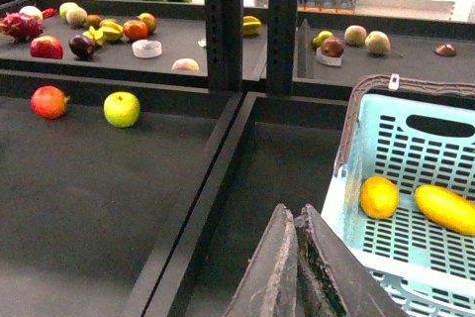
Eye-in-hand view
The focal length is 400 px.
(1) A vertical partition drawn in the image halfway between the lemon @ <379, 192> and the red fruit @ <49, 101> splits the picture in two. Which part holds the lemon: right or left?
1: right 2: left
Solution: 1: right
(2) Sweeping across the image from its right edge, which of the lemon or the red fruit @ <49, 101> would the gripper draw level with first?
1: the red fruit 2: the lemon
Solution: 2: the lemon
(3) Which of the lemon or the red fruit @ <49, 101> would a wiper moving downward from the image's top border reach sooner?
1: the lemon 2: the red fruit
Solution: 2: the red fruit
